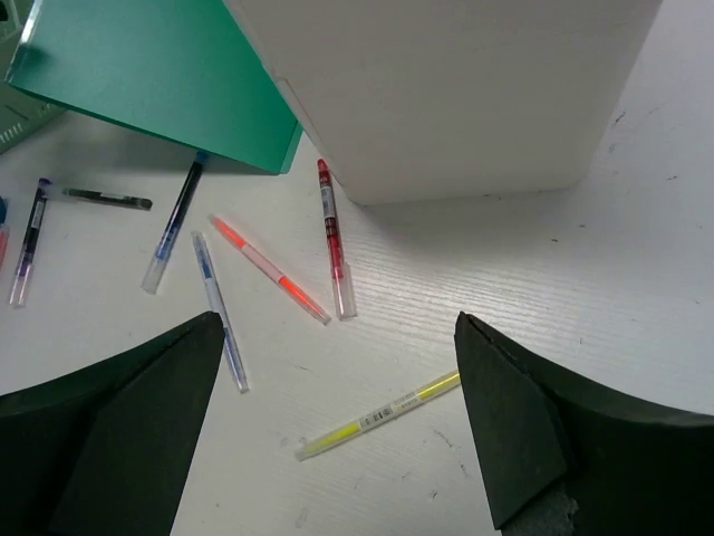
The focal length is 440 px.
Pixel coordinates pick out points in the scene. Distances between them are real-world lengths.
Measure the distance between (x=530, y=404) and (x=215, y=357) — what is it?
0.100 m

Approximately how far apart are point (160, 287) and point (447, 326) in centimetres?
25.9

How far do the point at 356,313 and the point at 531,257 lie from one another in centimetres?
13.6

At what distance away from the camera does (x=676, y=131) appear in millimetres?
314

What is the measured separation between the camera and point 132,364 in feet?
0.315

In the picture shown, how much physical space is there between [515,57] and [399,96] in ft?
0.203

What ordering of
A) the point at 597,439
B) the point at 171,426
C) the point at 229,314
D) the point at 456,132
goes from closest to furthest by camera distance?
the point at 597,439
the point at 171,426
the point at 456,132
the point at 229,314

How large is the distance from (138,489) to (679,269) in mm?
330

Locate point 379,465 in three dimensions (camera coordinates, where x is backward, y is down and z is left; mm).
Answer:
(-302, 132, -16)

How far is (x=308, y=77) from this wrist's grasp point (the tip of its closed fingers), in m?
0.146

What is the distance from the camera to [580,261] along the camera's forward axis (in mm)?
306

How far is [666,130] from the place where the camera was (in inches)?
12.45

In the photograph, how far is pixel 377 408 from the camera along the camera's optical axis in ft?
1.032

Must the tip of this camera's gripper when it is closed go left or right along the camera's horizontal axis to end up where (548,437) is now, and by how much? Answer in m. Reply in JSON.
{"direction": "right", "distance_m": 0.042}

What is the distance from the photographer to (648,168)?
312mm

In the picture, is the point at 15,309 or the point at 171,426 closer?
the point at 171,426

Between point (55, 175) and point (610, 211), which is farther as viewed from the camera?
point (55, 175)

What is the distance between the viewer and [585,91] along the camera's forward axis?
226 mm

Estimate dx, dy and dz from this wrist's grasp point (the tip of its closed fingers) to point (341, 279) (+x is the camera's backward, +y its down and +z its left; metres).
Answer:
(-0.197, -0.013, 0.006)

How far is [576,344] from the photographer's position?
0.291m

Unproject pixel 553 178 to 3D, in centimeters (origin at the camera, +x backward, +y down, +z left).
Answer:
(-30.9, -6.9, -14.0)

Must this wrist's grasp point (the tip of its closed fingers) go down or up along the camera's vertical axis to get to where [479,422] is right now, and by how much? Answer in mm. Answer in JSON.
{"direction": "down", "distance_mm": 26}

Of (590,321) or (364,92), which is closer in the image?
(364,92)

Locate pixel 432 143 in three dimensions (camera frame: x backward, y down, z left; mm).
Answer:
(-280, -84, -48)

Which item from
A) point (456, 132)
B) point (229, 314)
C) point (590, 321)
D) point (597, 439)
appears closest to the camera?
point (597, 439)

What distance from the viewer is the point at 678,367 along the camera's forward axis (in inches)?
10.69

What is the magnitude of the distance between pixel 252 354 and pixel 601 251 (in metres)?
0.273
